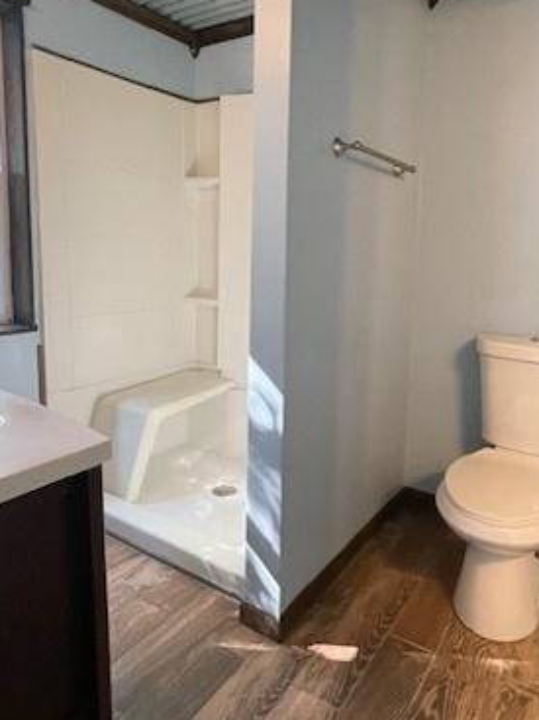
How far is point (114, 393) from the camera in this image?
267cm

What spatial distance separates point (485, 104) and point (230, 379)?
1794mm

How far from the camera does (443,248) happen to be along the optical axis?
7.16ft

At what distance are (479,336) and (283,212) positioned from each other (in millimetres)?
1043

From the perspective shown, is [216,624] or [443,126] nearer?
[216,624]

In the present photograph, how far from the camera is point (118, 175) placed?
253 centimetres

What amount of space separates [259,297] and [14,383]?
1298mm

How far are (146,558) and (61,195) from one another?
1.57 meters

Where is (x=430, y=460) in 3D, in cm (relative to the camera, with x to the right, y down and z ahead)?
(75, 45, 237)

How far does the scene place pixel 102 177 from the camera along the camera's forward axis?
8.08 ft

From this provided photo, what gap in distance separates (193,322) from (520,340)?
181cm

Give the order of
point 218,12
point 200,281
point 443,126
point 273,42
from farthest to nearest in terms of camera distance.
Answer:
point 200,281, point 218,12, point 443,126, point 273,42

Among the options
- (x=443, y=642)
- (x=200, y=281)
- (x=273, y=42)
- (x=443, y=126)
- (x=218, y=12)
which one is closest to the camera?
(x=273, y=42)

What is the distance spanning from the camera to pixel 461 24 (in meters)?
1.98

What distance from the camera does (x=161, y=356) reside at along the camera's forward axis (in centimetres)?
292

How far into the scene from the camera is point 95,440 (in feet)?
3.28

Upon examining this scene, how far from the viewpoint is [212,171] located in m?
2.82

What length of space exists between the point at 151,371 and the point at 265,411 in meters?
1.46

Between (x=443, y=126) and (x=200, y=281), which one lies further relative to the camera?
(x=200, y=281)

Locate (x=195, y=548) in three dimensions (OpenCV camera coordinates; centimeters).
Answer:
(-27, 69, 200)

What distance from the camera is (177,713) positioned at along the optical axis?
142 centimetres

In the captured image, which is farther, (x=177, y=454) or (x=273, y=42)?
(x=177, y=454)

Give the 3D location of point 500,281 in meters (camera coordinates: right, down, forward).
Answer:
(0.96, -0.33, 2.06)
